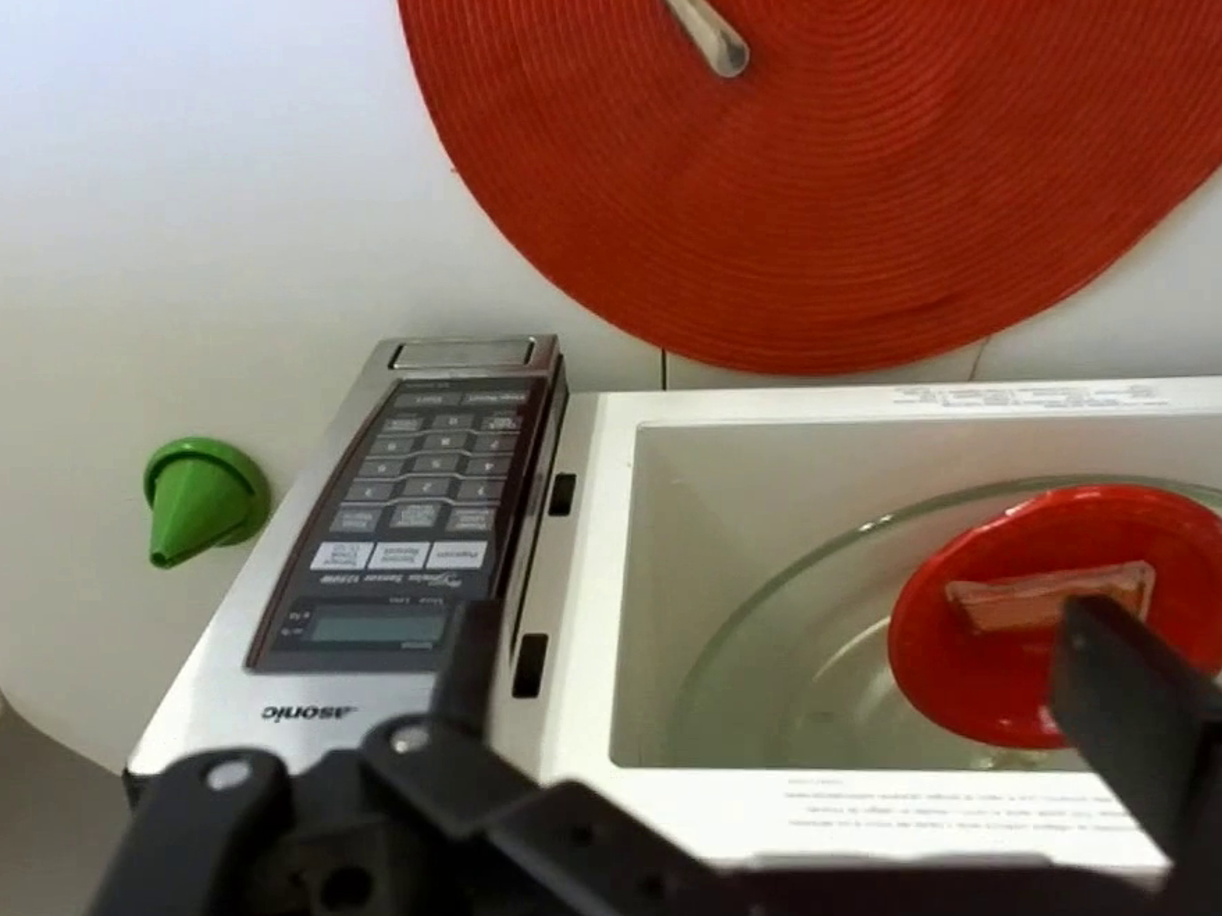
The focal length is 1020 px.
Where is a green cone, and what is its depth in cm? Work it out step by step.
Pixel: (200, 506)
Endpoints: (203, 437), (212, 547)
Span in pixels = √((212 - 203)² + (547 - 437)²) = 110 px
Real span ≈ 6.2 cm
Depth = focal length · real span / span in pixels = 1020 · 6.2 / 110 = 57.5 cm
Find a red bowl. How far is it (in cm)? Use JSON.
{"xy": [948, 683], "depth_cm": 47.4}
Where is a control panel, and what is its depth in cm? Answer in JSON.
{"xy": [420, 484], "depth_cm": 38.0}
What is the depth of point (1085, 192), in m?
0.46
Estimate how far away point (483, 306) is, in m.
0.51
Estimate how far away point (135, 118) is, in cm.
46.8
